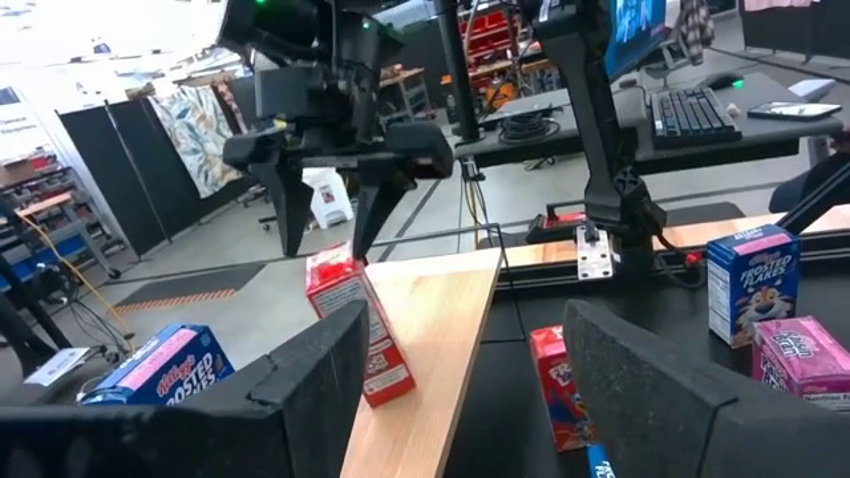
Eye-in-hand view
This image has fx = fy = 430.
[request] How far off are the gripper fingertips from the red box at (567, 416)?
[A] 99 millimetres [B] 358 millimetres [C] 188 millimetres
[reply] [B]
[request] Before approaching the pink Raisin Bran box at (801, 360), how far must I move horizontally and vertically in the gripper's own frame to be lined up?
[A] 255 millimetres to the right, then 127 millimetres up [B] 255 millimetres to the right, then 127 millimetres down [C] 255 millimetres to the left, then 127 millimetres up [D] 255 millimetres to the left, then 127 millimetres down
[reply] [B]
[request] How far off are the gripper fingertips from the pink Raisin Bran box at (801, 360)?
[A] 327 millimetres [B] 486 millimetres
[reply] [A]
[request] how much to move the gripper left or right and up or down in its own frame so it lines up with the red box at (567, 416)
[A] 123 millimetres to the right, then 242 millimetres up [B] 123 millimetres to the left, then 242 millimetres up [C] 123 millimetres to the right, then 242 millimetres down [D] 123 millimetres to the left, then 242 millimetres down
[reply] [C]
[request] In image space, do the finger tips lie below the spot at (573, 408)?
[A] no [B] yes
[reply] [A]
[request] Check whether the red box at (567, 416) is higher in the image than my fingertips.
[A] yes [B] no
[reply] [B]
